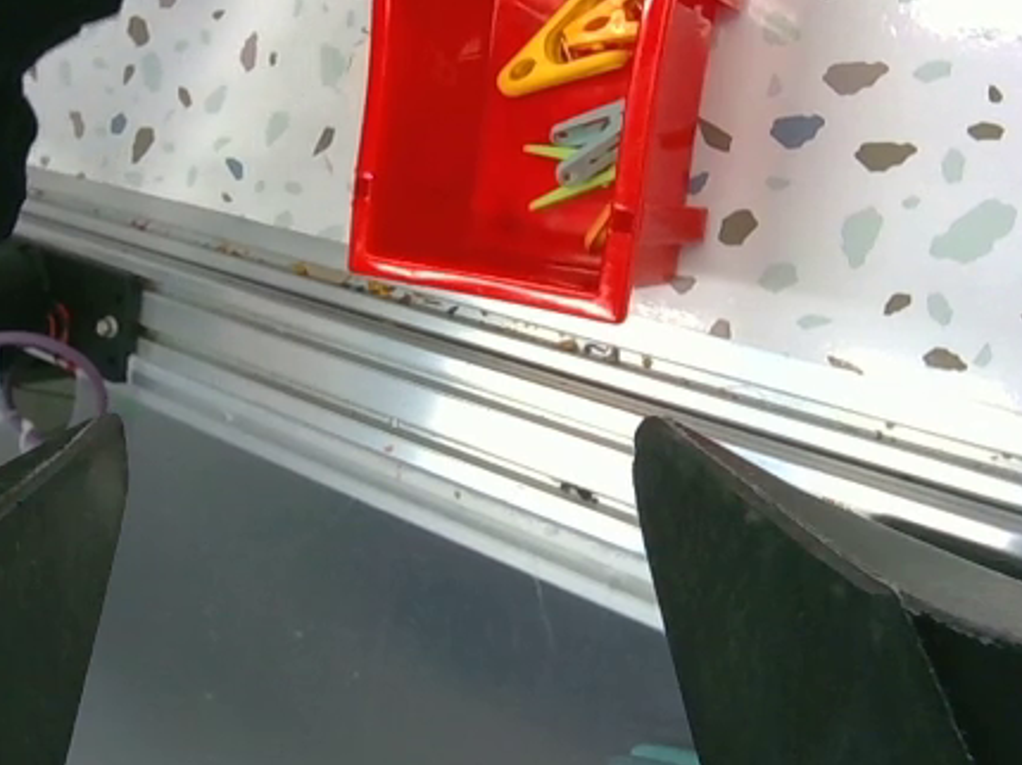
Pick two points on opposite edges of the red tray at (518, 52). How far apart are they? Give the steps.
Physical span ≈ 12.8 cm
Opposite edges: (371, 38), (705, 70)
Span in the image = sqrt((705 - 371)^2 + (70 - 38)^2) = 336 px
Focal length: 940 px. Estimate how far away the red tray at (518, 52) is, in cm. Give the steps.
Depth = focal length * physical span / span in the image = 940 * 12.8 / 336 = 35.8 cm
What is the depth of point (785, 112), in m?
0.35
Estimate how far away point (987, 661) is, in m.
0.06
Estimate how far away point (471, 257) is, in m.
0.38
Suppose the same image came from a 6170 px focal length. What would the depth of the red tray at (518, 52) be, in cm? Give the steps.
Depth = focal length * physical span / span in the image = 6170 * 12.8 / 336 = 235.0 cm
